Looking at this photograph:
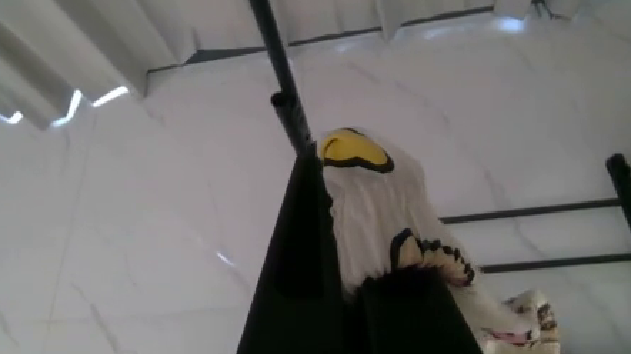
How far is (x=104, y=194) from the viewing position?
1517 millimetres

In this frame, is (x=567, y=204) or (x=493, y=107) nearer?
(x=567, y=204)

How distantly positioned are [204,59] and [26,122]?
0.740m

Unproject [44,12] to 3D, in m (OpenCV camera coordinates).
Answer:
(-0.811, -0.496, 1.328)

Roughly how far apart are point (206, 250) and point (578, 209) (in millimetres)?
1023

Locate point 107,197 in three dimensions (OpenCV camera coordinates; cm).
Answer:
(-69.0, 6.9, 150.9)

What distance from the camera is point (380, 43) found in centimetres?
158.7

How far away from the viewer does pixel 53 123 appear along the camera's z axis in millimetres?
1690

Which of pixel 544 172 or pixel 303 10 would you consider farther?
pixel 303 10

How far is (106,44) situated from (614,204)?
5.153 ft

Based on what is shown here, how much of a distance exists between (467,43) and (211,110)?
88.3 cm

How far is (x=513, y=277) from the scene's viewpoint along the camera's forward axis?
1185 mm

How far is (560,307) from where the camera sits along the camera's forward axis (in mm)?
1109

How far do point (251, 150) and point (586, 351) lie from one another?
1.036m

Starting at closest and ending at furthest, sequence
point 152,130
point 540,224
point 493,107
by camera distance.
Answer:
1. point 540,224
2. point 493,107
3. point 152,130

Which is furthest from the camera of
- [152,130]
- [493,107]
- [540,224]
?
[152,130]

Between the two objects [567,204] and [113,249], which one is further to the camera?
[113,249]

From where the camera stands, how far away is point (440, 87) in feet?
4.817

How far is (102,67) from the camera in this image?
156.0cm

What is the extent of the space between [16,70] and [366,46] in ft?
3.851

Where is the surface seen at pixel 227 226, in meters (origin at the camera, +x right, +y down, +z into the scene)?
(-0.264, 0.148, 1.391)

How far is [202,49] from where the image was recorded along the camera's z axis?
1681 mm

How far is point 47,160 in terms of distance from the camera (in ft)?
5.320
